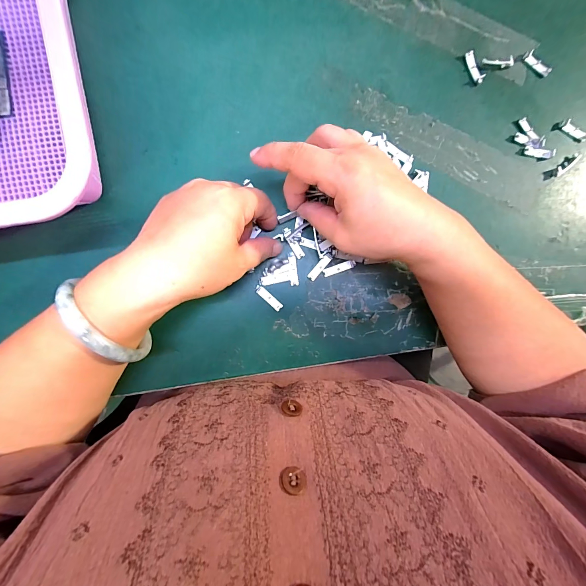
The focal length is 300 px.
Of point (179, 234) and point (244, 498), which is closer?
point (244, 498)

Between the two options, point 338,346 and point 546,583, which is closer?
point 546,583

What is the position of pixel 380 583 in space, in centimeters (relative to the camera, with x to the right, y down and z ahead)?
(3.7, 12.3, 12.5)

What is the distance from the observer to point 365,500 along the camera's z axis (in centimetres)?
14.7

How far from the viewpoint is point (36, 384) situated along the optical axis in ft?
0.58

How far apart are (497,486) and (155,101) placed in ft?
1.17

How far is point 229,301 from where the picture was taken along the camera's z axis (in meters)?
0.26

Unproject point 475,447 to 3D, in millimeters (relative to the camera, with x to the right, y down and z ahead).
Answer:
(103, 87, 167)

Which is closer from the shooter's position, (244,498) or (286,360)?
(244,498)

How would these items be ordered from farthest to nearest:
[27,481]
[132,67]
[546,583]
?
1. [132,67]
2. [27,481]
3. [546,583]

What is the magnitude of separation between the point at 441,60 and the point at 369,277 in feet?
0.69

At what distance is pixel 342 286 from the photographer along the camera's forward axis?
269 millimetres

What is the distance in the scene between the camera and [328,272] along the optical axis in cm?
26.6

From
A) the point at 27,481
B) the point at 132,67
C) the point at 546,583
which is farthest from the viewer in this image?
the point at 132,67

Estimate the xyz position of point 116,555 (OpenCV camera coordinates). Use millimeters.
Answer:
(-69, 103, 117)

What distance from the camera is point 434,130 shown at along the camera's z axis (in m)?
0.27

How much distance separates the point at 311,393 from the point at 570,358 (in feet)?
0.64

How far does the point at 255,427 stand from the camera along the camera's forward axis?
0.16 m

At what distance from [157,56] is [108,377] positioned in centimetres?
26.4

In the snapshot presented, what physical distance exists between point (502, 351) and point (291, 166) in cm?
20.3

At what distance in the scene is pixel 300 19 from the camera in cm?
26.2

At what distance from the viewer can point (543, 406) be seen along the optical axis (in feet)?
0.70
